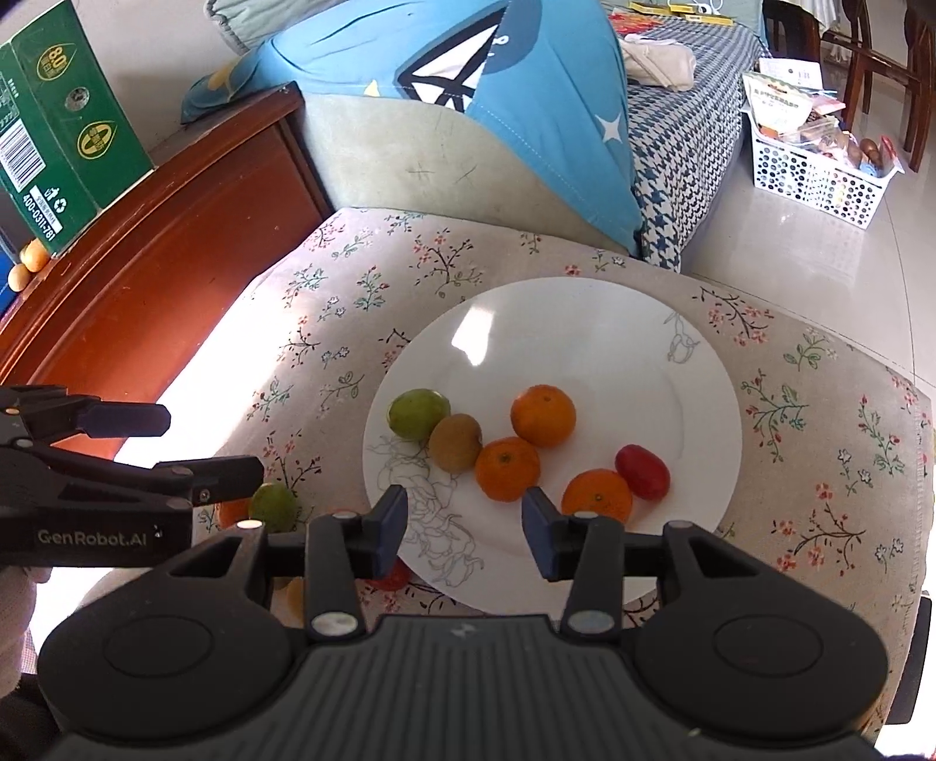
Edge to edge, how wide is the green fruit seen at x=417, y=410? approximately 31mm
In three-dimensional space, how far apart are the red fruit seen at x=638, y=466 and the green fruit seen at x=417, y=410? approximately 114mm
